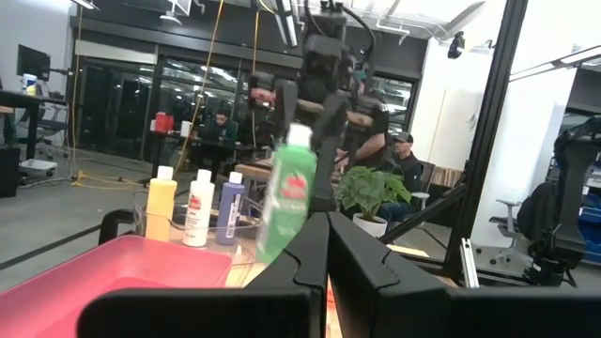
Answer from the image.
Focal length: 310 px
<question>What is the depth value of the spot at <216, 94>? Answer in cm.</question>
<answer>The z-distance from the camera to the spot at <216, 94> is 440 centimetres.</answer>
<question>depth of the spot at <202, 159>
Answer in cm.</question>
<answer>The distance from the camera to the spot at <202, 159> comes out to 401 centimetres.</answer>
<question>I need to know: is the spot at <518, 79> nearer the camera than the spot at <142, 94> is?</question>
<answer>Yes</answer>
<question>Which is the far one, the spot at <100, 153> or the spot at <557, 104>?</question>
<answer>Depth comparison of the spot at <100, 153> and the spot at <557, 104>: the farther is the spot at <100, 153>.</answer>
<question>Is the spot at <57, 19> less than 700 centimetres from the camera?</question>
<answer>Yes</answer>
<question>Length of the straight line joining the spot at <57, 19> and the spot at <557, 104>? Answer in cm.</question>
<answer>distance from the spot at <57, 19> to the spot at <557, 104> is roughly 634 centimetres</answer>
